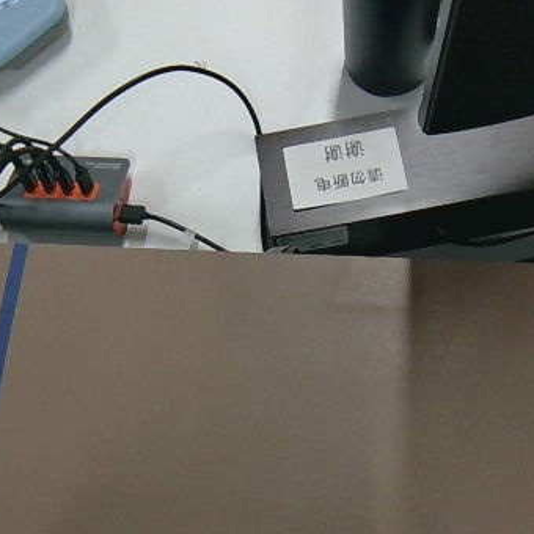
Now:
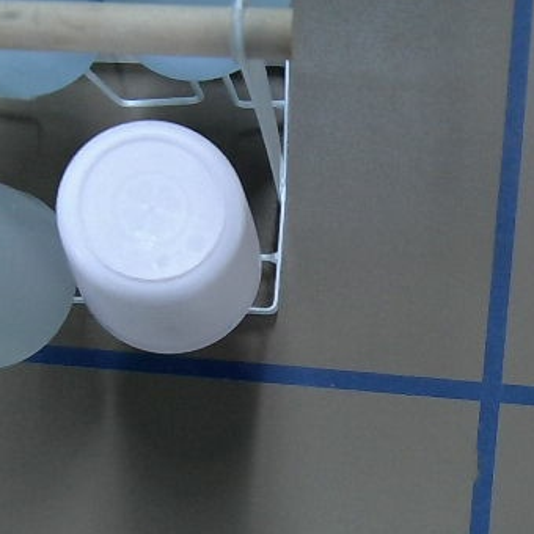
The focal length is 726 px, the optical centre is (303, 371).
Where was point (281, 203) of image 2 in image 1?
out of view
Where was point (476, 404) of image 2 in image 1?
out of view
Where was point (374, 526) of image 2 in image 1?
out of view
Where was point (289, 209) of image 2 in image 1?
out of view
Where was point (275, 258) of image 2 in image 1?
out of view
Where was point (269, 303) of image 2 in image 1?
out of view
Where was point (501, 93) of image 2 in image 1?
out of view
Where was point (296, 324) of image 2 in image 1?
out of view
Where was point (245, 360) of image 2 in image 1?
out of view
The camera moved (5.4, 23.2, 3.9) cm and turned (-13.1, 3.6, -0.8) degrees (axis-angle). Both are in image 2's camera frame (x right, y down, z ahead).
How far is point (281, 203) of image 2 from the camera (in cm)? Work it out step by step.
Same point in image 1: out of view, so can't triangulate
Depth by eye: about 36.9 cm
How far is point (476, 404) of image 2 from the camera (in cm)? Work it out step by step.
Same point in image 1: out of view, so can't triangulate
Depth by eye: about 37.4 cm
